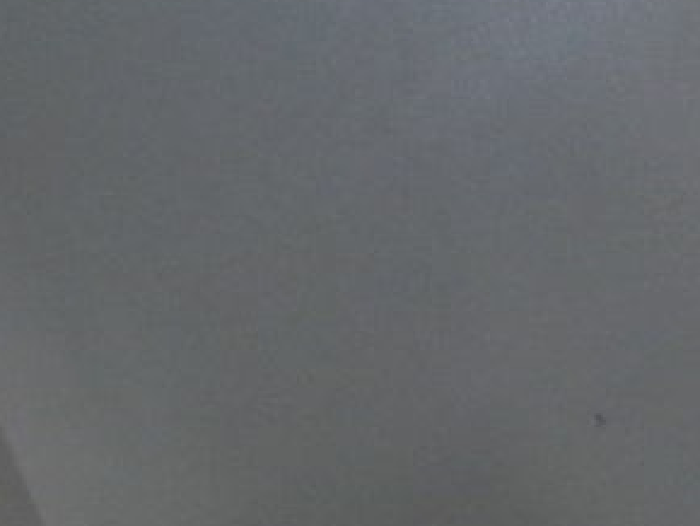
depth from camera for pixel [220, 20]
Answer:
About 379 mm
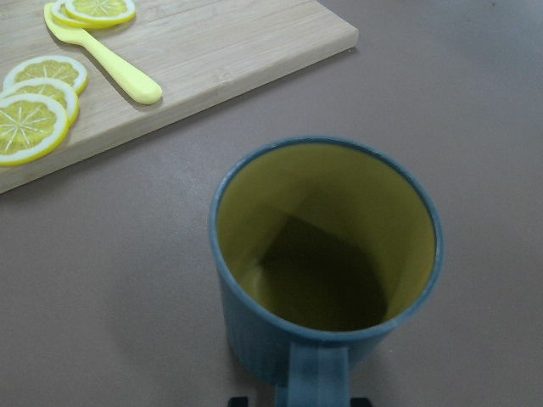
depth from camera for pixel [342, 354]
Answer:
About 119 mm
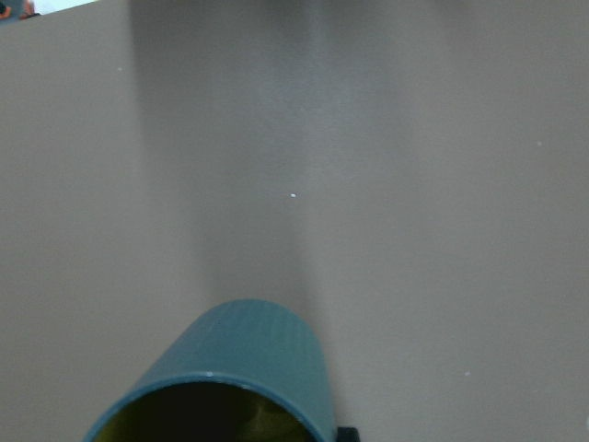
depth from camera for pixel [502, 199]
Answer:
About 381 mm
